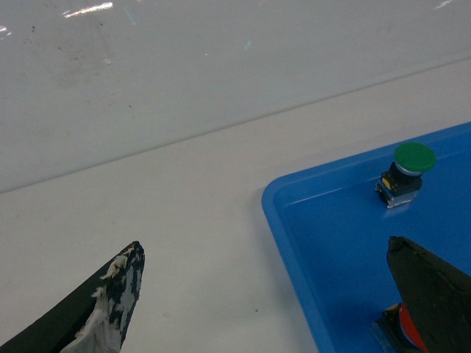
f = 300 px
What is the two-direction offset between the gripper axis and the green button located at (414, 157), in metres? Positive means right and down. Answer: [0.162, 0.056]
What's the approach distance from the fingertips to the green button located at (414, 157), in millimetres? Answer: 192
